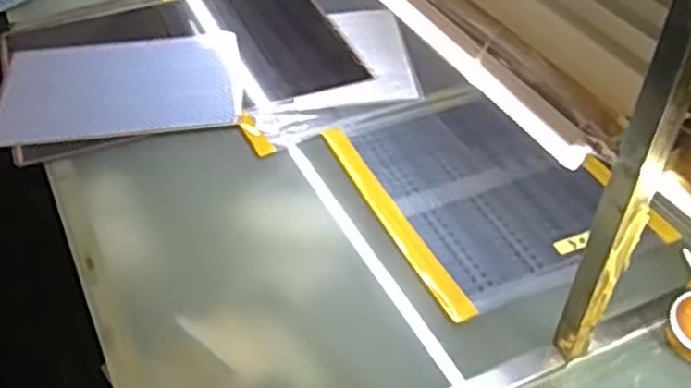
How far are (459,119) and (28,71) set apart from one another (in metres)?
0.776

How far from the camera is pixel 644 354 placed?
0.915 m

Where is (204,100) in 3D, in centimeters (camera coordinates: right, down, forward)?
(-24.1, -16.0, 123.5)

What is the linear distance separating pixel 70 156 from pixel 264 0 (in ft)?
2.439

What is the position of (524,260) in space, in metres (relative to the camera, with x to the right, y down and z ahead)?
(0.245, 0.092, 1.003)

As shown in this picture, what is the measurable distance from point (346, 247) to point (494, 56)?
1.224 ft

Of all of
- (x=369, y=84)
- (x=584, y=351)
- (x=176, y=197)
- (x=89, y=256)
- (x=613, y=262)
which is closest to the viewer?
(x=613, y=262)

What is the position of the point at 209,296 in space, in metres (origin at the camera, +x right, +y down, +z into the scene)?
(-0.186, 0.140, 0.979)

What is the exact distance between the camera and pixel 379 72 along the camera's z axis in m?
1.326

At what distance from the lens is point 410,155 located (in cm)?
115.9

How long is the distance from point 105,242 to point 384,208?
41.2 cm

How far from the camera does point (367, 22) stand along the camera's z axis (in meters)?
1.440

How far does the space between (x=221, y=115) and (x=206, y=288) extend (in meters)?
0.346

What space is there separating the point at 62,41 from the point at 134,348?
0.742 m

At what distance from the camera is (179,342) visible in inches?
36.00

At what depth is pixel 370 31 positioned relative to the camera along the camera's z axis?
4.641 ft

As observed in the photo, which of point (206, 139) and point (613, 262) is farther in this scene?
point (206, 139)

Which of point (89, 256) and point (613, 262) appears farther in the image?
point (89, 256)

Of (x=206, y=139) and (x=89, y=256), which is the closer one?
(x=89, y=256)

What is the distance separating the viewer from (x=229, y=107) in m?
1.228

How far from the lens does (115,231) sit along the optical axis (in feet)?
3.430

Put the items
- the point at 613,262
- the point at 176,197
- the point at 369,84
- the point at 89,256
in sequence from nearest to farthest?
the point at 613,262 < the point at 89,256 < the point at 176,197 < the point at 369,84

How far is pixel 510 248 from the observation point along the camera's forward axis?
1.021 meters
